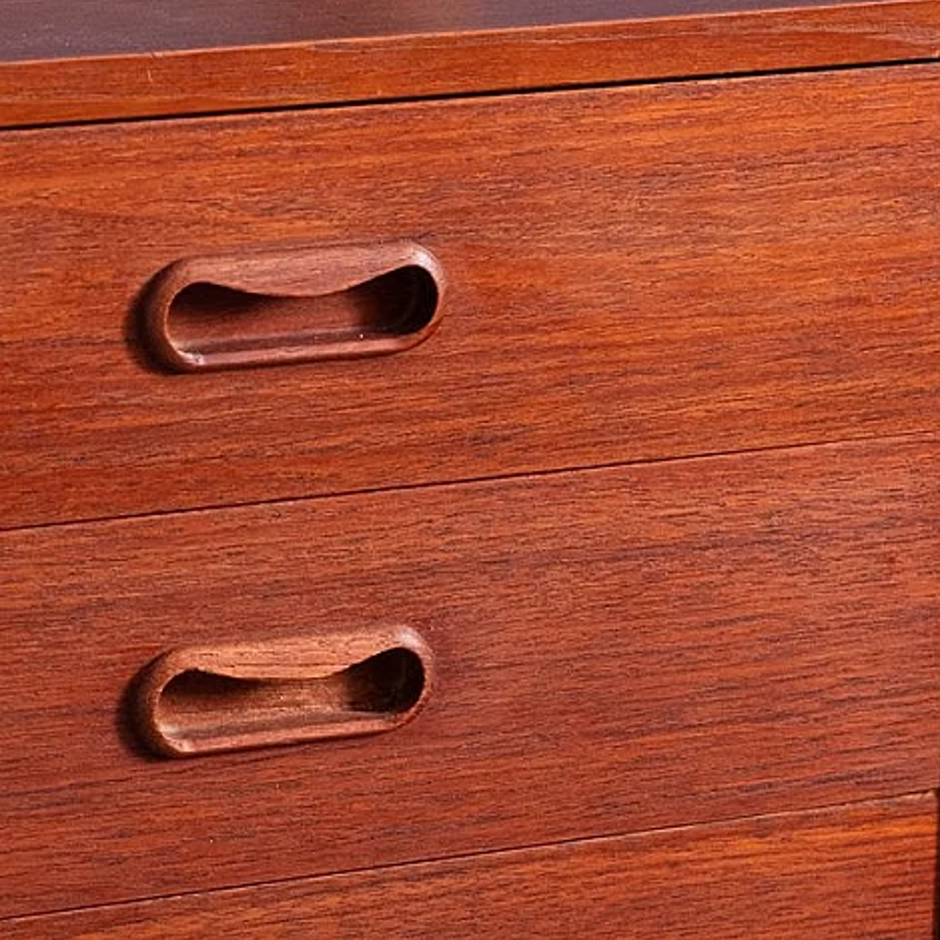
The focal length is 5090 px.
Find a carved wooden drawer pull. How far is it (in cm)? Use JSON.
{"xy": [293, 305], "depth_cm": 124.2}
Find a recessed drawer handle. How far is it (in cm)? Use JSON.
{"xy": [281, 690], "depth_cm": 127.3}
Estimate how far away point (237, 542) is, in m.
1.25
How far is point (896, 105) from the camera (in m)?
1.28
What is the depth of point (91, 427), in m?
1.22
